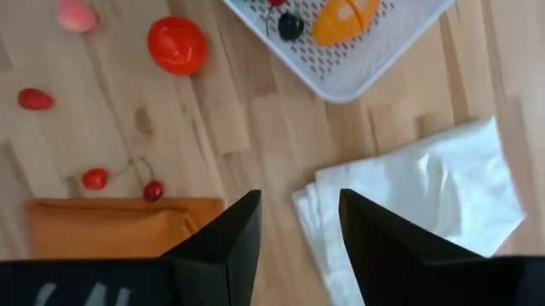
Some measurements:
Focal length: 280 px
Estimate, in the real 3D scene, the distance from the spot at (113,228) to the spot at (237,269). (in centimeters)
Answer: Approximately 30.3 cm
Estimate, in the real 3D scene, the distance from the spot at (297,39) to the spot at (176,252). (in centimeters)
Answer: Approximately 26.6 cm
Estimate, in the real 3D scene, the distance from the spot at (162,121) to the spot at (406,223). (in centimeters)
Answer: Approximately 28.5 cm
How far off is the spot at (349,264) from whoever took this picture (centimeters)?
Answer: Approximately 31.4 cm
